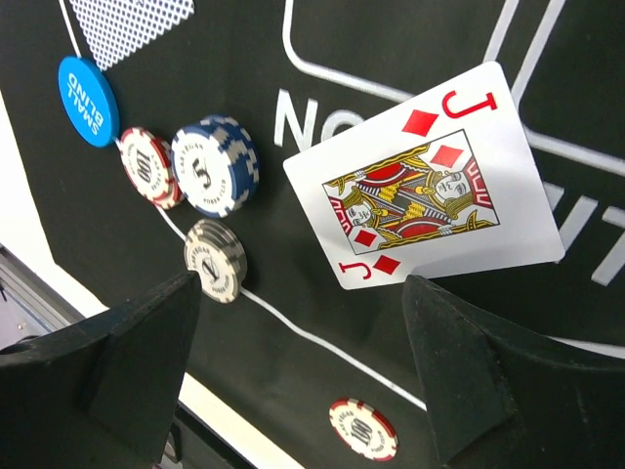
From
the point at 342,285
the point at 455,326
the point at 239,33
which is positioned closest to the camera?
the point at 455,326

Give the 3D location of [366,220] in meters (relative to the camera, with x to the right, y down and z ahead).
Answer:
(0.022, -0.005, 0.149)

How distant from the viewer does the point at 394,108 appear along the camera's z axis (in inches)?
4.92

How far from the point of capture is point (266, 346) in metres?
0.229

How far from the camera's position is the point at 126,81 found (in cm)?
19.9

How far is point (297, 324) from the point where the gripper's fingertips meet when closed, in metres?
0.061

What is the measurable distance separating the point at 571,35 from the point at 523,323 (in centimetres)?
8.8

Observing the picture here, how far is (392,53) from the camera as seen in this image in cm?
11.8

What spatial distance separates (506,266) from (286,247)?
9.4 cm

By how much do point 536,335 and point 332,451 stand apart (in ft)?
0.624

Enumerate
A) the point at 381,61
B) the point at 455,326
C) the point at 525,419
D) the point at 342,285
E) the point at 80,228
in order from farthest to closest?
the point at 80,228, the point at 342,285, the point at 381,61, the point at 455,326, the point at 525,419

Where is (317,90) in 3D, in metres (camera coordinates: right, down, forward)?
(0.003, -0.051, 0.138)

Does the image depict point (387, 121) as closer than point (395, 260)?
Yes

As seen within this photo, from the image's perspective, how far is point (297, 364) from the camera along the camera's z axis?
21.8 centimetres

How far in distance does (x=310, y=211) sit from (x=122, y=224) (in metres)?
0.168

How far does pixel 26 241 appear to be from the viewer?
41.3 centimetres

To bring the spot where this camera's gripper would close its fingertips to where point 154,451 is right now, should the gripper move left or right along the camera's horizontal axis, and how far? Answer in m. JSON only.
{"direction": "left", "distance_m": 0.040}

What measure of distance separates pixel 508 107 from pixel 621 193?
3.7 centimetres

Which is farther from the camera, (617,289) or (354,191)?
(354,191)

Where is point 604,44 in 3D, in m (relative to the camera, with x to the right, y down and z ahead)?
(0.069, -0.044, 0.090)

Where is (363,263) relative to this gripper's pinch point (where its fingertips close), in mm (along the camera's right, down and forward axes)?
(25, -6, 10)

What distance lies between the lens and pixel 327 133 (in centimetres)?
14.3

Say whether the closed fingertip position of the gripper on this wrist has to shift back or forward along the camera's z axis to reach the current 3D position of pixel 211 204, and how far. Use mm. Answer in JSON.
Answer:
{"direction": "forward", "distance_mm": 20}

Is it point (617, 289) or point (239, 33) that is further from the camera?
point (239, 33)

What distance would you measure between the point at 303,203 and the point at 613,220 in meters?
0.106

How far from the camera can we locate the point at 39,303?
19.56 inches

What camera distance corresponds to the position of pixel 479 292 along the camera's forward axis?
5.31 inches
